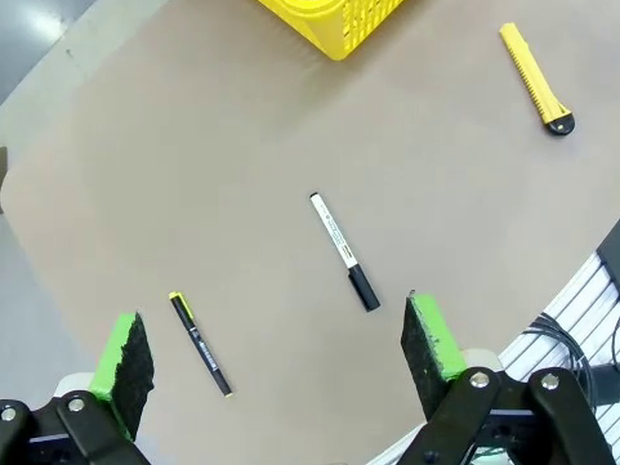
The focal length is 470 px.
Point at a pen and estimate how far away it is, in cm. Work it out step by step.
Location: (358, 281)
Opposite edges: (314, 193), (374, 309)
Apparent size = √((374 - 314)² + (309 - 193)²) = 131 px
Actual size ≈ 13.7 cm
Depth = focal length × actual size / apparent size = 470 × 13.7 / 131 = 49.2 cm
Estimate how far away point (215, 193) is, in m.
0.530
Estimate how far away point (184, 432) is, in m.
0.484
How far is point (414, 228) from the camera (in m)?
0.463
